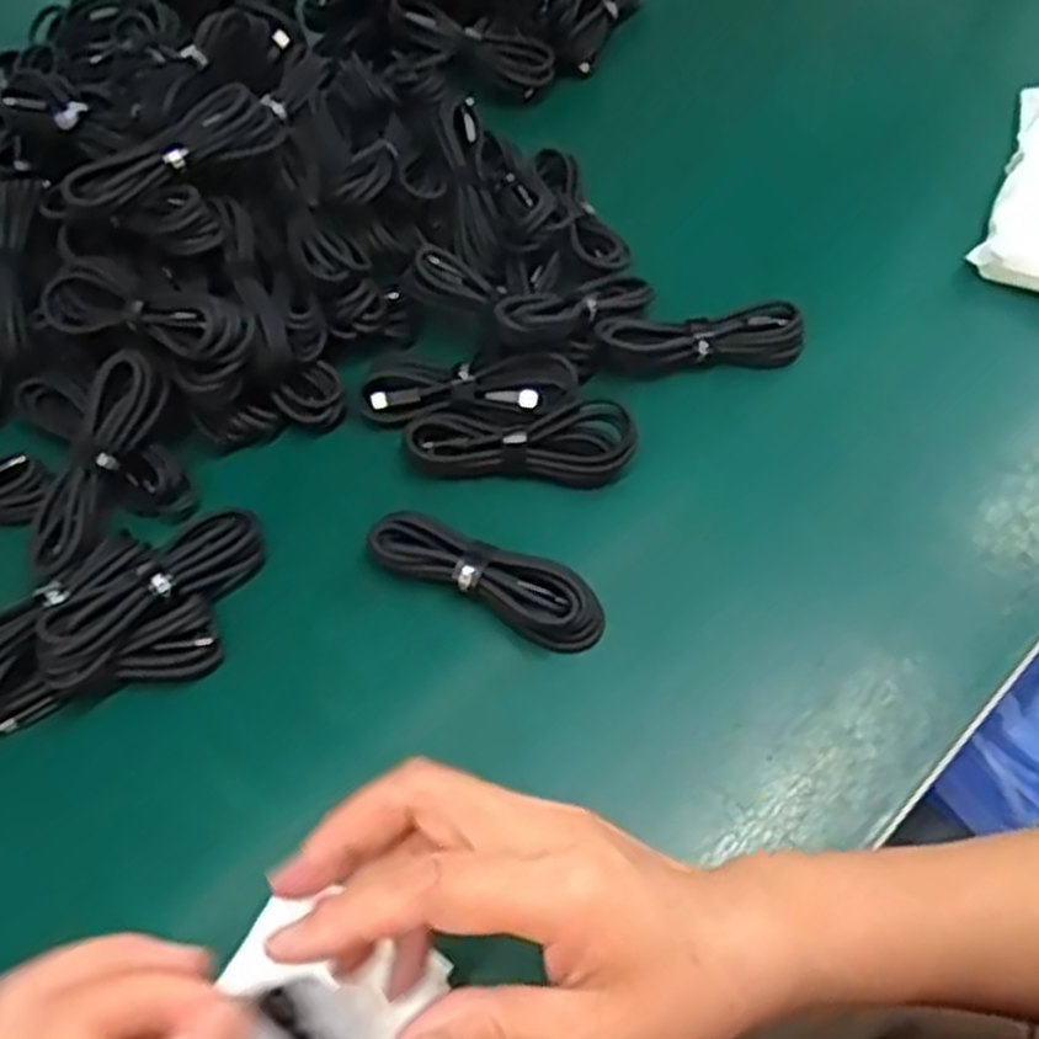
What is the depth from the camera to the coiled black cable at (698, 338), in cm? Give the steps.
Edges: (599, 352), (804, 331)
Real size parallel to the image plane ≈ 10.9 cm
Apparent size = √((804 - 599)² + (352 - 331)²) = 206 px
Focal length ≈ 990 px
Depth = focal length · real size / apparent size = 990 · 10.9 / 206 = 52.4 cm
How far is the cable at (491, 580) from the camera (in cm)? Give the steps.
Edges: (378, 521), (604, 631)
Real size parallel to the image plane ≈ 11.6 cm
Apparent size = √((604 - 378)² + (631 - 521)²) = 251 px
Depth = focal length · real size / apparent size = 990 · 11.6 / 251 = 45.8 cm
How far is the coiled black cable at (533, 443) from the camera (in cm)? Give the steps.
Edges: (402, 440), (638, 440)
Real size parallel to the image plane ≈ 11.6 cm
Apparent size = 638 - 402 = 236 px
Depth = focal length · real size / apparent size = 990 · 11.6 / 236 = 48.7 cm
